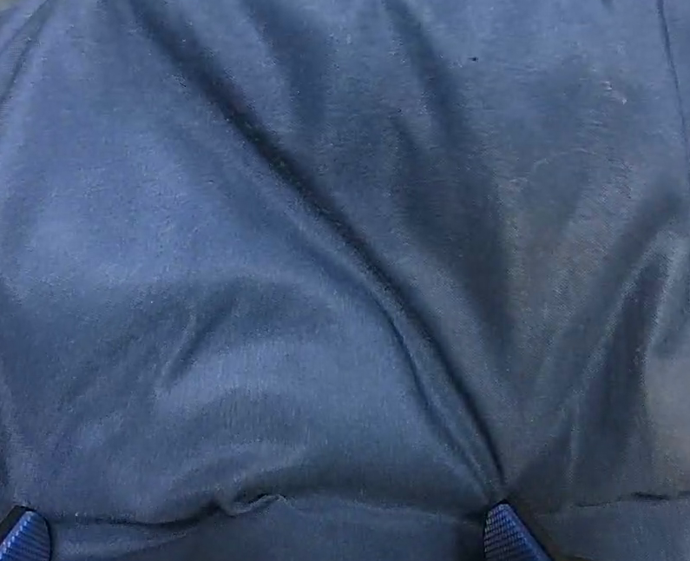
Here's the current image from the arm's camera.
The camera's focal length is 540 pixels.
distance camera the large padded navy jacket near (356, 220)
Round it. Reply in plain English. I'd say 11 cm.
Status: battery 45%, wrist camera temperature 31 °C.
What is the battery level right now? The battery level is 45%.
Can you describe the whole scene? Dark blue fabric fills nearly the whole view, with a deep crease running diagonally from the upper left towards the lower right. Along the bottom edge, the blue, textured tips of a gripper can be seen, one in the left corner and one right of centre.
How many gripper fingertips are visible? Two gripper fingertips are visible.
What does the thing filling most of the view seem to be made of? It seems to be made of soft, smooth fabric.
